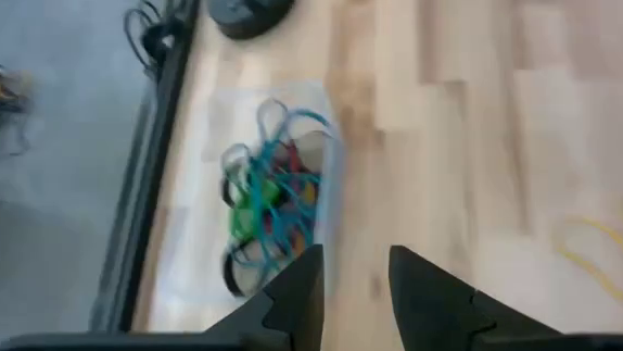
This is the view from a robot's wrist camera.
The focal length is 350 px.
- From the point of view of a person staring straight into this camera, is the black strip at (113, 310) toward their left or right?
- right
- Turning the picture 90 degrees anticlockwise into portrait, which half would hold the black strip at (113, 310), the bottom or top?
- bottom
